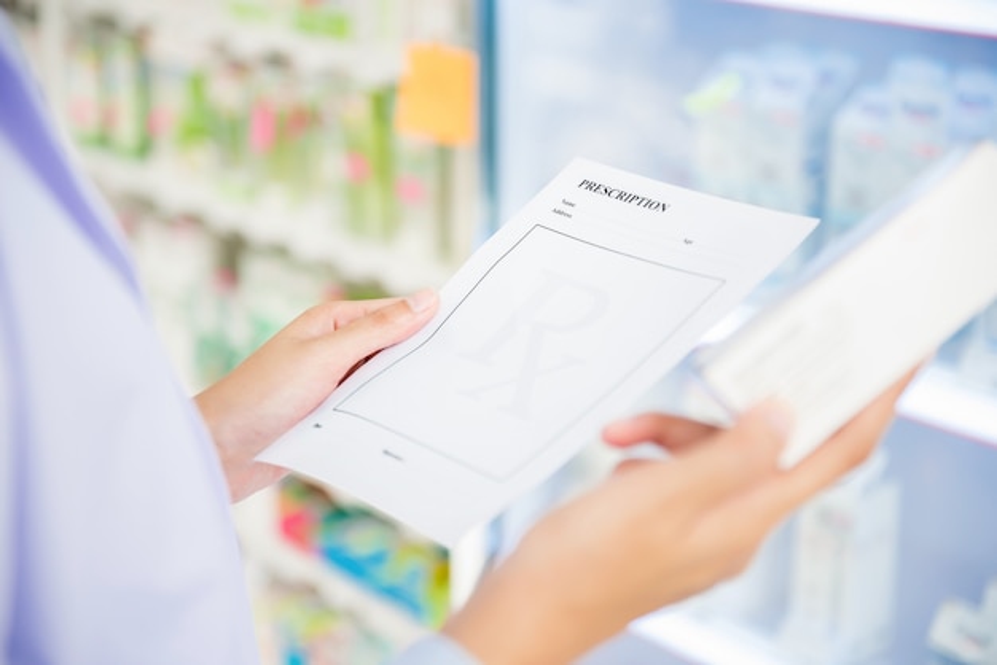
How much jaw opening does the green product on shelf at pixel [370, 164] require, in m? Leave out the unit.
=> 0.06
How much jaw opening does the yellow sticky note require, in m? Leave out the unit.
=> 0.09
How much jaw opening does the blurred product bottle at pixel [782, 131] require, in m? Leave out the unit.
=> 0.06
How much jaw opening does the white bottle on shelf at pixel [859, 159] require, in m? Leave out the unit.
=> 0.06
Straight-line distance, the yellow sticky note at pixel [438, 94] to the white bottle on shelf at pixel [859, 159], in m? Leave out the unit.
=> 0.51
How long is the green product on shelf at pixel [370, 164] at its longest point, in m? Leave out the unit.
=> 0.18
